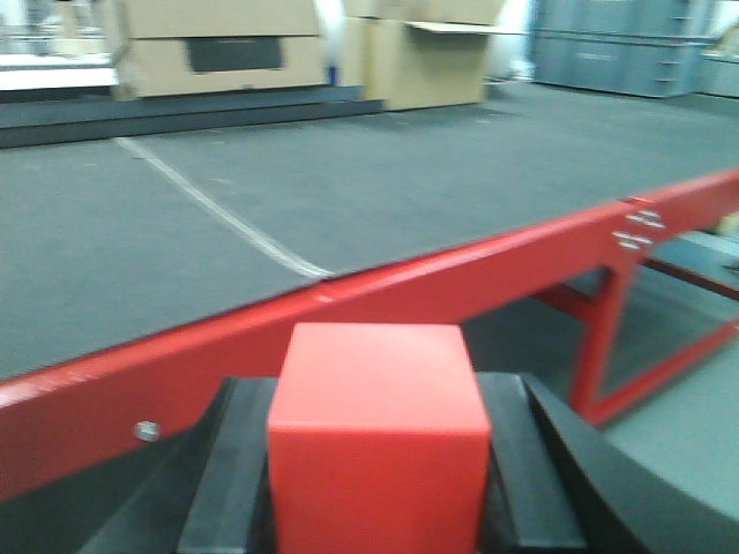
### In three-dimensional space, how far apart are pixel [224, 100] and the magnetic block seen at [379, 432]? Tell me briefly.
~57.2 inches

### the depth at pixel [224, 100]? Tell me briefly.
Pixel [224, 100] sits about 56.2 inches away.

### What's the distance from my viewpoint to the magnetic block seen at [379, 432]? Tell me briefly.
Around 3.3 inches.

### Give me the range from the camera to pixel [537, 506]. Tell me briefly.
Roughly 3.1 inches from the viewpoint.

